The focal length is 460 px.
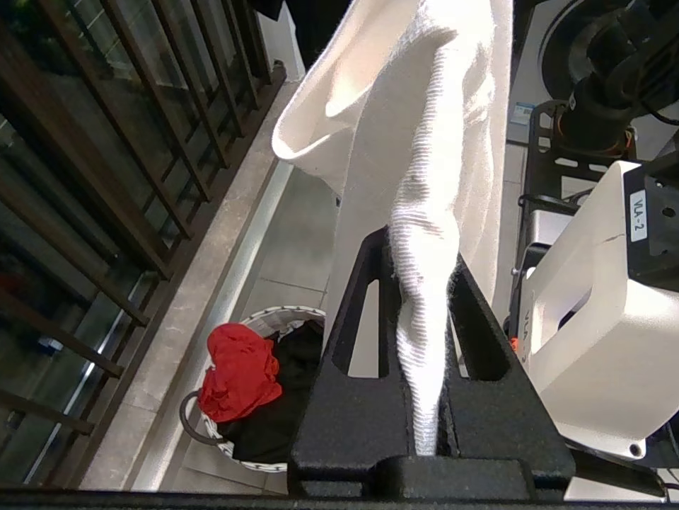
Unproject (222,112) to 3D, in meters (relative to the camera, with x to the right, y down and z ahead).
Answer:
(-0.322, -0.396, 1.302)

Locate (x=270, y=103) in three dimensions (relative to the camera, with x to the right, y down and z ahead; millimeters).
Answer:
(-212, -474, 1456)

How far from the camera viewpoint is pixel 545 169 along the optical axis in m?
0.626

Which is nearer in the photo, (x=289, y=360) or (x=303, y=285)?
(x=289, y=360)

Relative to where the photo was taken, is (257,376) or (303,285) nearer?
(257,376)

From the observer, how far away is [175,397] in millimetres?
1072

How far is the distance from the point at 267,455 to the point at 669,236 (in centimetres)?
84.7

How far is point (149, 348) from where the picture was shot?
108.3cm

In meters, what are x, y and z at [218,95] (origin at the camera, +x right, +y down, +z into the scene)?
(-0.322, -0.428, 1.257)

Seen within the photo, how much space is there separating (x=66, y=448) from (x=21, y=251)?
42.1 cm

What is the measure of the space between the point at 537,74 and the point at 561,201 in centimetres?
97.4

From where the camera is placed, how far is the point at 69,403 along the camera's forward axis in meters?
0.970

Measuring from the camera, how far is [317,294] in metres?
1.417

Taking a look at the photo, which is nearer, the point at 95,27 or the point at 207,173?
the point at 95,27

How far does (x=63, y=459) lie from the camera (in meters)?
0.934

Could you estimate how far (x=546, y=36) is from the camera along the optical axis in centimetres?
130.6

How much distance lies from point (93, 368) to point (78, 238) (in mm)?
289

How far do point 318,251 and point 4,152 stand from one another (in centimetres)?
88.8

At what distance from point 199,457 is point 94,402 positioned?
1.167ft

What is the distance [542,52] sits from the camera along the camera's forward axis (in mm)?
1330

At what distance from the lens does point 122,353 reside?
1.032 m
